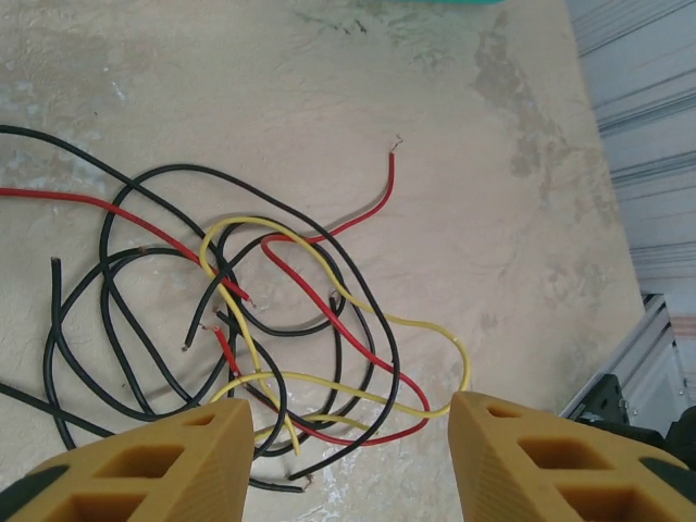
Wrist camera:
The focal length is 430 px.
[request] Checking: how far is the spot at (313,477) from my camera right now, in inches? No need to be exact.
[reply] 10 inches.
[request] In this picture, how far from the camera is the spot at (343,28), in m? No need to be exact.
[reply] 0.30 meters.
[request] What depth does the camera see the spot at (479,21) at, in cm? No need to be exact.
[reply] 40 centimeters.
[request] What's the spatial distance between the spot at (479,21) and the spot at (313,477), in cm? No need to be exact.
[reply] 42 centimeters.
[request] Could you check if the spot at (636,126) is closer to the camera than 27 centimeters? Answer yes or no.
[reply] No.
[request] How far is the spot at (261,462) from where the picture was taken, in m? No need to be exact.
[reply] 0.23 meters.
